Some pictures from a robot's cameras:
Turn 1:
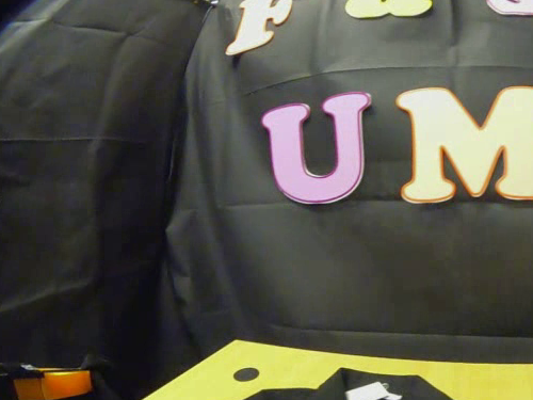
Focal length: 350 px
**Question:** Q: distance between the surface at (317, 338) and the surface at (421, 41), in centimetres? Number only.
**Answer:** 91.8

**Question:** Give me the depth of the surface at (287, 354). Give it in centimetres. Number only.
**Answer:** 68.5

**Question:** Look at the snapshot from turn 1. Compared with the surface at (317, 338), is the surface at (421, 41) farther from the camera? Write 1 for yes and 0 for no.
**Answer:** 0

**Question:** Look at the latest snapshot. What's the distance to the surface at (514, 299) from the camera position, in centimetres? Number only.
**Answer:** 59.6

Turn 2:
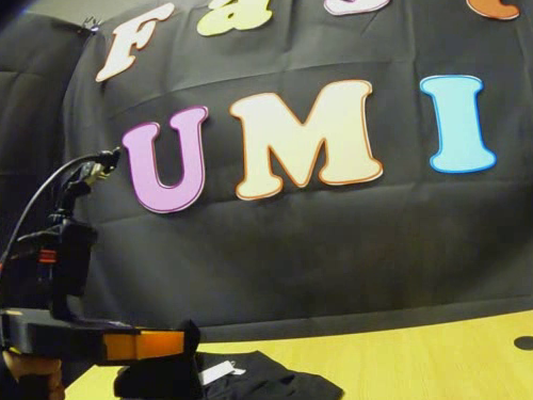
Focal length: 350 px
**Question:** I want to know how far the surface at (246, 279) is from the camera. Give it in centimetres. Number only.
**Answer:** 90.9

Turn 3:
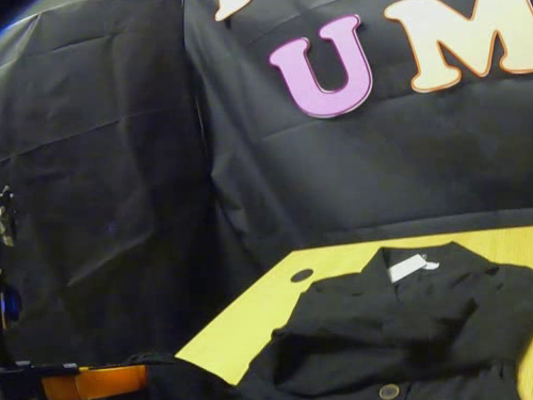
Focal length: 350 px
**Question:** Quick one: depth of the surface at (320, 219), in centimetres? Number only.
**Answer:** 107.2

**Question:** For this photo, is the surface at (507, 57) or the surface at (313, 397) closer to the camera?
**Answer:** surface at (313, 397)

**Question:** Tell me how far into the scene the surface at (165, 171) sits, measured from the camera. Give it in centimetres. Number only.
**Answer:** 111.4

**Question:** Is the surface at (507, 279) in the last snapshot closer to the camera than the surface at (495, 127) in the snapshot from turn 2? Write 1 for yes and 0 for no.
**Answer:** 1

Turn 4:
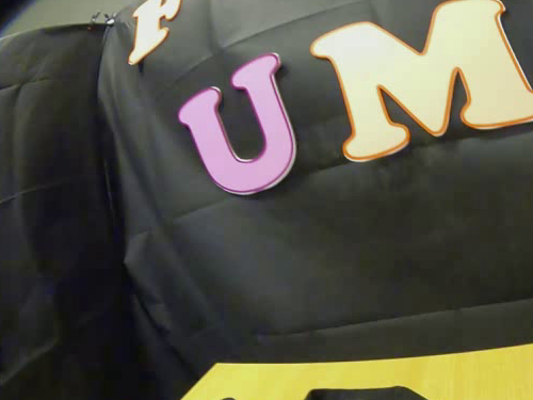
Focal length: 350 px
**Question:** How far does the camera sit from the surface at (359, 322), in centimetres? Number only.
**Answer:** 67.1

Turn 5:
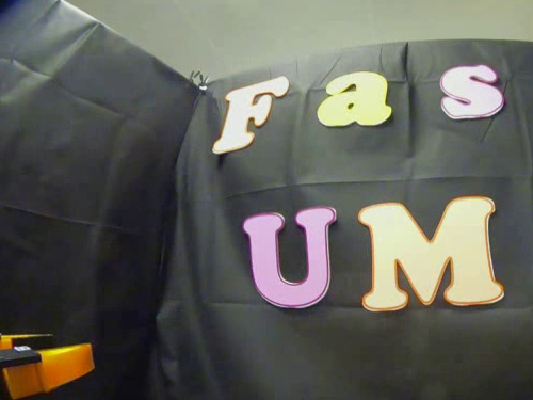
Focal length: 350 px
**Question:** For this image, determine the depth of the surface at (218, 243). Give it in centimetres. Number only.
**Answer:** 110.8

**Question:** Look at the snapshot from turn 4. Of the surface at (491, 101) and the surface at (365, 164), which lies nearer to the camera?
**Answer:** surface at (491, 101)

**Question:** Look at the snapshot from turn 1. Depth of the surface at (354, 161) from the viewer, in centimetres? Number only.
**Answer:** 81.7

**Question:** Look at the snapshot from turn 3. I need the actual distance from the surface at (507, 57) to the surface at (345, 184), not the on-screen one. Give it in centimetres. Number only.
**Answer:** 57.0

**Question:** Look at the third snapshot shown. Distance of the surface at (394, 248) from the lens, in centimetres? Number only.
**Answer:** 64.2

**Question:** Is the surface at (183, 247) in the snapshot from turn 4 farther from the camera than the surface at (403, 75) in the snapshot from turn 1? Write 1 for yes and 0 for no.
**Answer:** 1

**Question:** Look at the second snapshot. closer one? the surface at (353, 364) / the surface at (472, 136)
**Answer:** surface at (353, 364)

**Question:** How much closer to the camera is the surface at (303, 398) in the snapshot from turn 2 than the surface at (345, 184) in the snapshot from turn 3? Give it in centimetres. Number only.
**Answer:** 54.9

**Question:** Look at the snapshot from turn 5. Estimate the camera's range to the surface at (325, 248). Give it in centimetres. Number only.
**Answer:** 91.0

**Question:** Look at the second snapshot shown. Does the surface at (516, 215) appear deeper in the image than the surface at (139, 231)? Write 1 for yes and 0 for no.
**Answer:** 0

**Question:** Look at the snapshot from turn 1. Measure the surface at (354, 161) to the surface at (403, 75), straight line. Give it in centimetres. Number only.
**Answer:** 27.0

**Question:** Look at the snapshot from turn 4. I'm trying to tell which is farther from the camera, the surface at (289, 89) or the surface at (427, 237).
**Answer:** surface at (289, 89)

